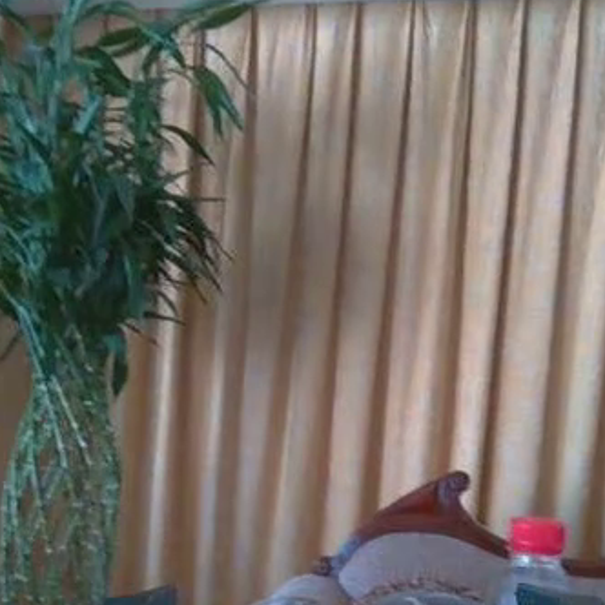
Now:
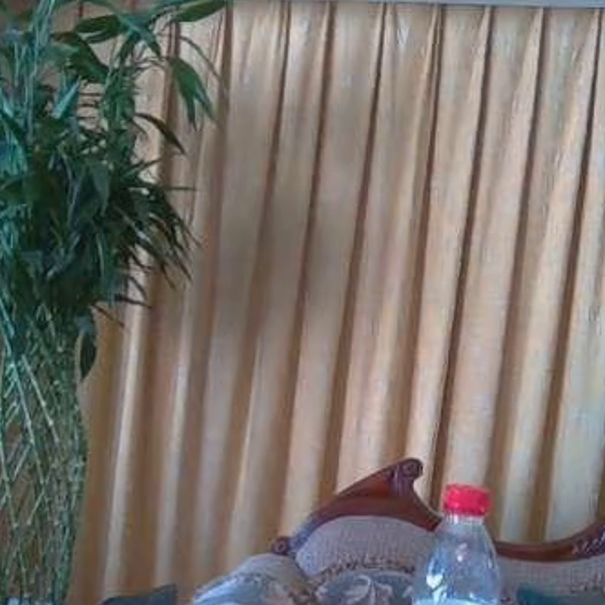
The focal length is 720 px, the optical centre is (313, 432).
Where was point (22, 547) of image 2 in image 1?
[57, 573]
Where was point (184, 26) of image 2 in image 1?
[210, 34]
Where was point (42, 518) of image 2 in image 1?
[77, 543]
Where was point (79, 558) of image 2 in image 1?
[118, 581]
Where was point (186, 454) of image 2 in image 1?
[223, 472]
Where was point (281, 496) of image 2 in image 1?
[322, 513]
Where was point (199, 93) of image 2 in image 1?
[225, 103]
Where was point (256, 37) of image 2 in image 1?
[282, 42]
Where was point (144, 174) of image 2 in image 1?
[171, 186]
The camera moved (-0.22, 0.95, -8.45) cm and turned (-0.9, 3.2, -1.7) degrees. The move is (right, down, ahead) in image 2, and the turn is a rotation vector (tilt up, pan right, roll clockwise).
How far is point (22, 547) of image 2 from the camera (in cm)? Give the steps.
Match in image 1: (57, 573)
Lens distortion: small
With the camera's turn undone = (57, 573) rotated by (0.9, -3.2, 1.7) degrees = (8, 556)
Parallax in x = 8 - 22 = -14 px
Pixels from centre = 8 - 313 = -305 px
Depth = (focal length · move right - pixels from centre · move ahead) / parallax = (720 · (-0.22) - (-305) · (-8.45)) / (-14) = (-158.4 - 2577.25) / (-14) = -2735.65 / (-14) = 195.4 cm
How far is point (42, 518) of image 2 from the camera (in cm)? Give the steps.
Match in image 1: (77, 543)
Lens distortion: small
With the camera's turn undone = (77, 543) rotated by (0.9, -3.2, 1.7) degrees = (29, 526)
Parallax in x = 29 - 42 = -13 px
Pixels from centre = 29 - 313 = -284 px
Depth = (focal length · move right - pixels from centre · move ahead) / parallax = (720 · (-0.22) - (-284) · (-8.45)) / (-13) = (-158.4 - 2399.8) / (-13) = -2558.2 / (-13) = 196.8 cm
